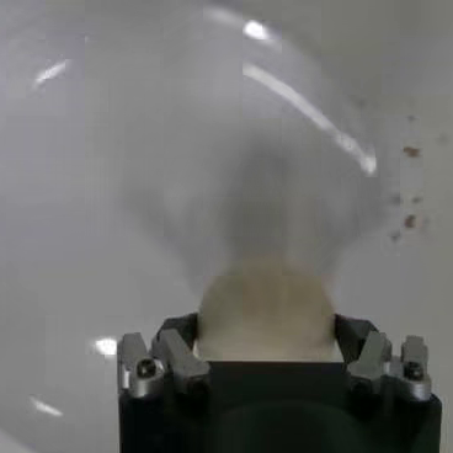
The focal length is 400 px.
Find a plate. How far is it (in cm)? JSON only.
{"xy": [9, 248], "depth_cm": 26.7}
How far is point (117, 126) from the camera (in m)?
0.284
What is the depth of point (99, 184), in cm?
28.1
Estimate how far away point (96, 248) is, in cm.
27.9
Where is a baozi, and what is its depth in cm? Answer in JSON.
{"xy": [265, 312], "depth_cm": 22.7}
